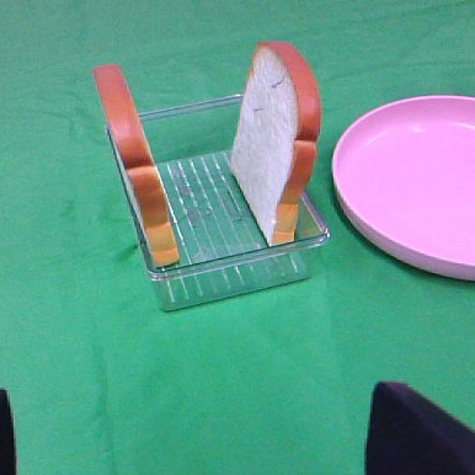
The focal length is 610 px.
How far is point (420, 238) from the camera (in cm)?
48.1
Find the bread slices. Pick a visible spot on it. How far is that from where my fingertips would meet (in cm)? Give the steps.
Where the fingertips would meet: pixel (187, 428), depth ≈ 12.1 cm
Bread slices: pixel (279, 135), depth ≈ 42.7 cm
Ahead = object depth - fingertip depth = 42.7 - 12.1 = 30.6 cm
Right of the fingertips ≈ 6.4 cm
Down from the fingertips ≈ -12.5 cm
Distance = sqrt(ahead^2 + right^2 + down^2) = sqrt(30.6^2 + 6.4^2 + (-12.5)^2) = 33.7 cm
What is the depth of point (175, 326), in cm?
44.0
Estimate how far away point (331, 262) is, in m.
0.475
